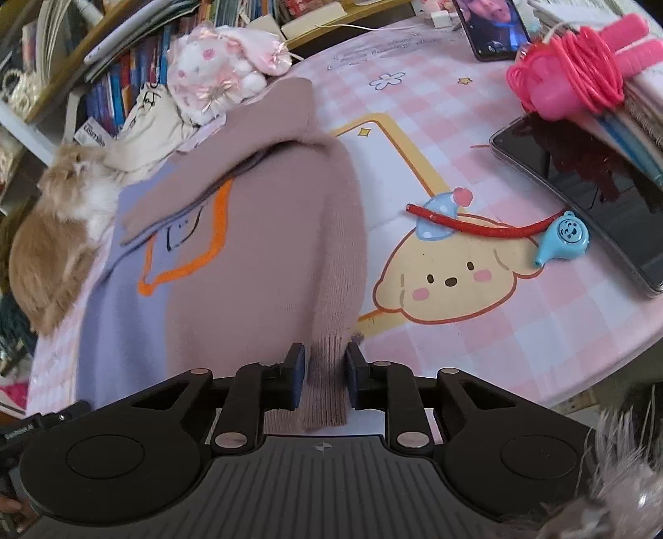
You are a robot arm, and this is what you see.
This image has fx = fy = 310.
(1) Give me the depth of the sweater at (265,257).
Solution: ~0.207 m
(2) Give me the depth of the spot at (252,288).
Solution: ~0.199 m
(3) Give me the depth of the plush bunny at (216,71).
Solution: ~0.408 m
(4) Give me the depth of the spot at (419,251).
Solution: ~0.182 m
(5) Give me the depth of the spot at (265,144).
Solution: ~0.264 m
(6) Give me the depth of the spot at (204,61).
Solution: ~0.389 m
